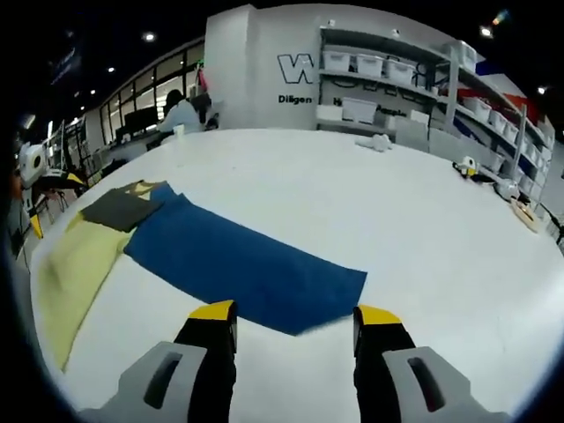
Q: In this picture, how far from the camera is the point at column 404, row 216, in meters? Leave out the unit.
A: 0.270
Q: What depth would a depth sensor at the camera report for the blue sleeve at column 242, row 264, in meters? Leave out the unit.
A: 0.188
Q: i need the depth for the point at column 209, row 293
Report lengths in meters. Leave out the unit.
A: 0.159
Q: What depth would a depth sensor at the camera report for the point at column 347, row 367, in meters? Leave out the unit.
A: 0.107
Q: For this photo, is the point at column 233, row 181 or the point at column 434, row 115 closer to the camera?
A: point at column 233, row 181
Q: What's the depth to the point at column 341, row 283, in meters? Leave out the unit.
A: 0.169
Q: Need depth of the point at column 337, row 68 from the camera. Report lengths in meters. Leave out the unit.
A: 1.376
